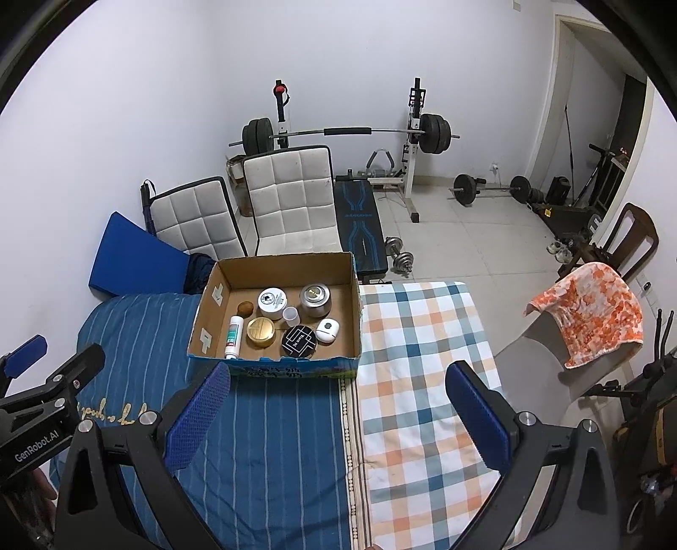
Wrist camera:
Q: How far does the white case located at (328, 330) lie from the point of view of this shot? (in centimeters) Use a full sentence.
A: The white case located at (328, 330) appears at a camera distance of 53.2 centimeters.
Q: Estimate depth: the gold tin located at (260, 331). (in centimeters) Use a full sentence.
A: In camera coordinates, the gold tin located at (260, 331) has a depth of 53.2 centimeters.
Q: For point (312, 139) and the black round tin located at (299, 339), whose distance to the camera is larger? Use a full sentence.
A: When point (312, 139) and the black round tin located at (299, 339) are compared by camera distance, the farther is point (312, 139).
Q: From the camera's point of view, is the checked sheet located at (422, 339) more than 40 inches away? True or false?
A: false
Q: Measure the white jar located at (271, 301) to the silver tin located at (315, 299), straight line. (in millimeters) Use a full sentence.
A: The actual distance between the white jar located at (271, 301) and the silver tin located at (315, 299) is close to 102 millimeters.
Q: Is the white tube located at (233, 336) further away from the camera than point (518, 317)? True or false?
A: false
